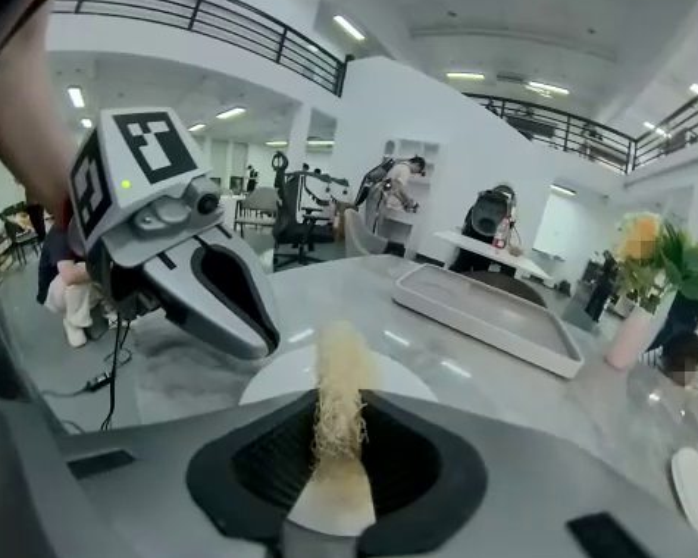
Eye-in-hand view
Of the scrubber @ (346, 376) and the plate @ (274, 379), nearest the camera position is the scrubber.
The point at (425, 81) has a depth from the camera of 275.9 cm.
The actual distance between the scrubber @ (346, 376) and the plate @ (274, 379) is close to 8.9 cm.
Straight-line distance, the point at (155, 344) to the point at (301, 361): 14.9 cm.
A straight line from the point at (425, 81) to the point at (275, 223) would be 334.8 cm long.
